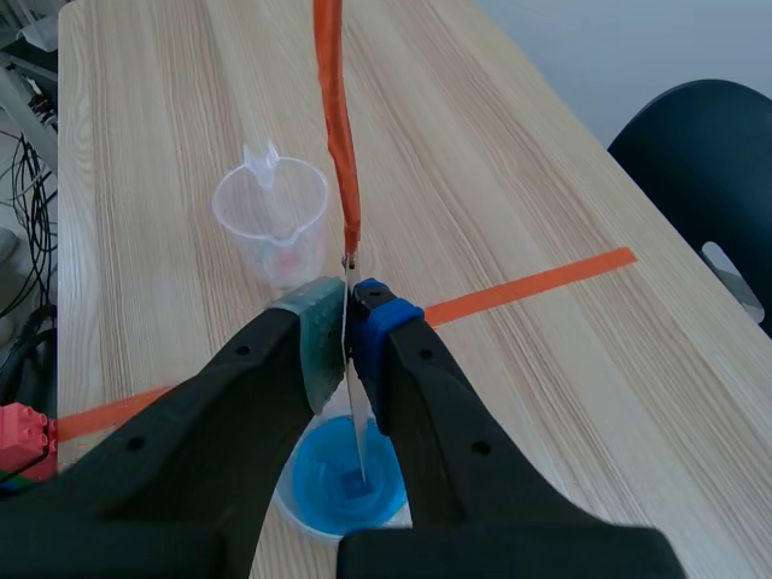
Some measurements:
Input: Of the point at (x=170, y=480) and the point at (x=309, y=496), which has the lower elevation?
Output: It's the point at (x=309, y=496).
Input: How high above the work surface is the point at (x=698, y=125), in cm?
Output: It's 3.6 cm up.
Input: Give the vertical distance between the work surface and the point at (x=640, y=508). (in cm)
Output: Its height is 0.0 cm.
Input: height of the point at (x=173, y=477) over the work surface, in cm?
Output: Its height is 30.6 cm.
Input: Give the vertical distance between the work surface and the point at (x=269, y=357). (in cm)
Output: It's 29.2 cm up.
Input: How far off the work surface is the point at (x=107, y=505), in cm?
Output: Its height is 31.4 cm.
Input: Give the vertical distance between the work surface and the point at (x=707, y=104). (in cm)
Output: It's 5.2 cm up.
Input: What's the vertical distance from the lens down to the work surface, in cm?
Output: It's 37.4 cm up.
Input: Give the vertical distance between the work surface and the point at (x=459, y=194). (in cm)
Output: It's 0.0 cm up.
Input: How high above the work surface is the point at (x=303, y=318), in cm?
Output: Its height is 28.4 cm.
